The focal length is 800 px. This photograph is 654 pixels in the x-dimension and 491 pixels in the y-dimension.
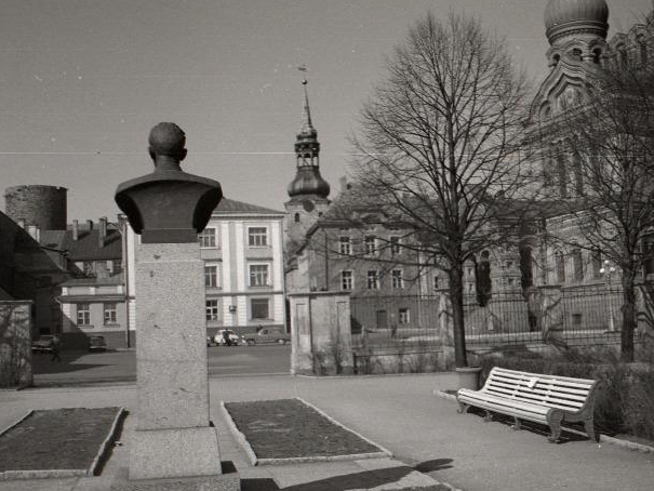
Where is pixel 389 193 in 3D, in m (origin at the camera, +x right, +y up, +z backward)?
(1.64, 1.37, -21.03)

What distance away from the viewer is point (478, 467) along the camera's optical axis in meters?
9.19

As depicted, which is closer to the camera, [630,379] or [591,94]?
[630,379]

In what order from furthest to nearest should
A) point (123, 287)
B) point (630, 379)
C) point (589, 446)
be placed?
point (123, 287)
point (630, 379)
point (589, 446)

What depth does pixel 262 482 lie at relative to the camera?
7.42 meters

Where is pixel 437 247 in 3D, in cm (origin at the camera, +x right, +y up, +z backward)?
(304, -5, -2213)

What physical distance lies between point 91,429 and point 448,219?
11.0 meters

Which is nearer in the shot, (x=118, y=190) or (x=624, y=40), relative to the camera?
(x=118, y=190)

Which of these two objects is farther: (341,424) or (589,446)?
(341,424)

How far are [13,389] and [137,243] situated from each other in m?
14.9

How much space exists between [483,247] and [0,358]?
13.0 meters

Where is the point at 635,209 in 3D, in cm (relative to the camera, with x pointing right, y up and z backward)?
(964, 113, -2516)

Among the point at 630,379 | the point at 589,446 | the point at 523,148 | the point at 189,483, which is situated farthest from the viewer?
the point at 523,148

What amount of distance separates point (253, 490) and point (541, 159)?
17780mm

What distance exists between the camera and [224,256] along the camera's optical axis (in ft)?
214

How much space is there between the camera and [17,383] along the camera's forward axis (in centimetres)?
2079

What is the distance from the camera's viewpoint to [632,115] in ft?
66.4

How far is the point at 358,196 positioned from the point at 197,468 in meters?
15.7

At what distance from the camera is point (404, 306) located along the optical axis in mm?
58116

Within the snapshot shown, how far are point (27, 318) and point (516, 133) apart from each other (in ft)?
43.9

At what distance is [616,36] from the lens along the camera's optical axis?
23.7 metres

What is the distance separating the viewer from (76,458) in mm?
9783

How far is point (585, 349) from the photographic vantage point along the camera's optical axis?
2400 cm
